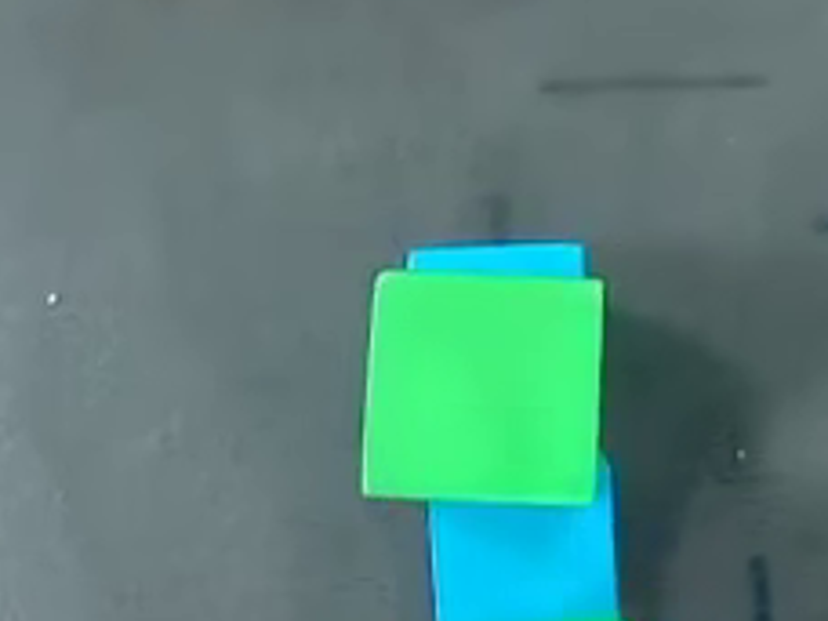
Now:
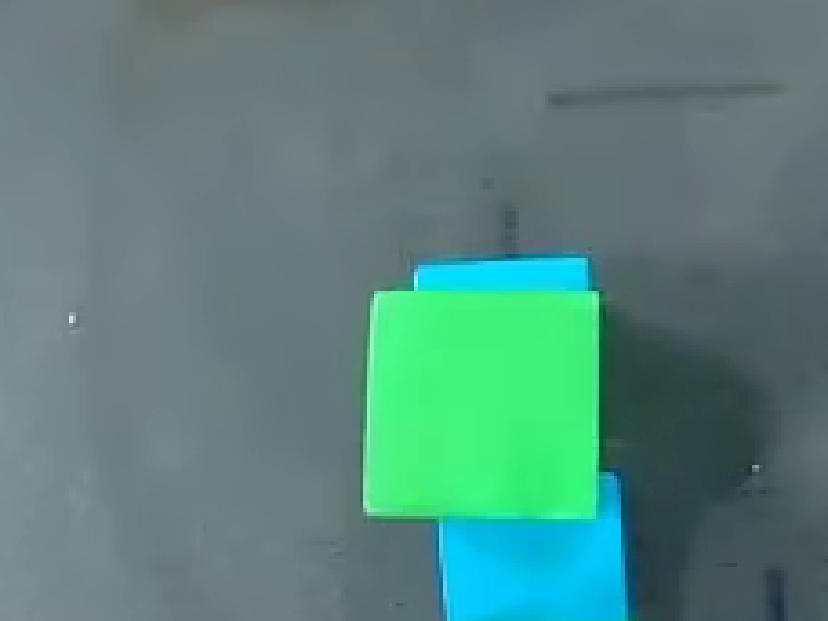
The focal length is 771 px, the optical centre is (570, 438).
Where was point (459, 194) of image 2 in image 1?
[447, 180]
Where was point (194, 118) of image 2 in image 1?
[179, 98]
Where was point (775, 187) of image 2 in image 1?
[761, 179]
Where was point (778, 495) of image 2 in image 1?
[762, 483]
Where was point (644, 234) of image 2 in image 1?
[632, 223]
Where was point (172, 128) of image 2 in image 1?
[157, 109]
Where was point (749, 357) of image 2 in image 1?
[734, 347]
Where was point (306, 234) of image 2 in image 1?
[293, 217]
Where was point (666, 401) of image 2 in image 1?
[652, 389]
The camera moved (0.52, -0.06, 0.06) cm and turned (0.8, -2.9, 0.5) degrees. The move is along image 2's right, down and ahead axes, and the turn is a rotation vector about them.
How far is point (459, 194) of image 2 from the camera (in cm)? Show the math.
In image 1: (447, 180)
Lens distortion: too large to triangulate
Depth by eye ≈ 15.9 cm
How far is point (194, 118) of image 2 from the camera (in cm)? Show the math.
In image 1: (179, 98)
Lens distortion: too large to triangulate
Depth by eye ≈ 16.2 cm
